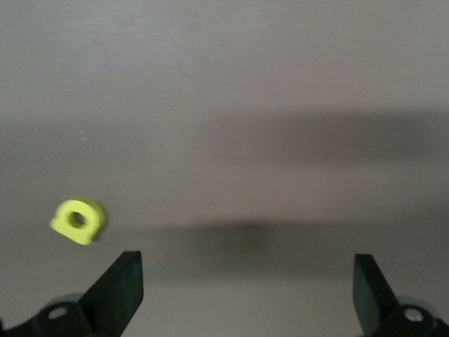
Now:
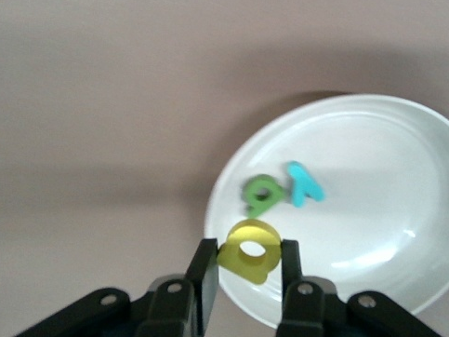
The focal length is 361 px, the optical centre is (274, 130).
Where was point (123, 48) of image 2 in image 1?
[438, 92]
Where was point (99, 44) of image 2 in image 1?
[414, 89]
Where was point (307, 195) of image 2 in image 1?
out of view
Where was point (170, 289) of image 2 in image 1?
on the gripper
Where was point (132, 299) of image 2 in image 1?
on the gripper
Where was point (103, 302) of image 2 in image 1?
on the gripper
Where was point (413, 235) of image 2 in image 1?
out of view
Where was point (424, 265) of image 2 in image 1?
out of view
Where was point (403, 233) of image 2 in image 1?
out of view
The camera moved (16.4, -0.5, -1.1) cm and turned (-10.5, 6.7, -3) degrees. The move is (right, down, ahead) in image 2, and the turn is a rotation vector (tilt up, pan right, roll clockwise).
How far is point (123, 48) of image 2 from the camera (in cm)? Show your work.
Match in image 1: (438, 92)
Lens distortion: small
Corrected for the turn = (438, 92) rotated by (10.5, -6.7, 3) degrees = (397, 34)
Shift in x = 397 - 123 = 274 px
Pixels from centre = 397 - 274 = 123 px
Depth = (focal length * move right - pixels from centre * move ahead) / shift = (361 * 16.4 - 123 * (-1.1)) / 274 = (5920.4 - (-135.3)) / 274 = 6055.7 / 274 = 22.1 cm
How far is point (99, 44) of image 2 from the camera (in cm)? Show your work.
Match in image 1: (414, 89)
Lens distortion: small
Corrected for the turn = (414, 89) rotated by (10.5, -6.7, 3) degrees = (375, 29)
Shift in x = 375 - 99 = 276 px
Pixels from centre = 375 - 274 = 101 px
Depth = (focal length * move right - pixels from centre * move ahead) / shift = (361 * 16.4 - 101 * (-1.1)) / 276 = (5920.4 - (-111.1)) / 276 = 6031.5 / 276 = 21.9 cm
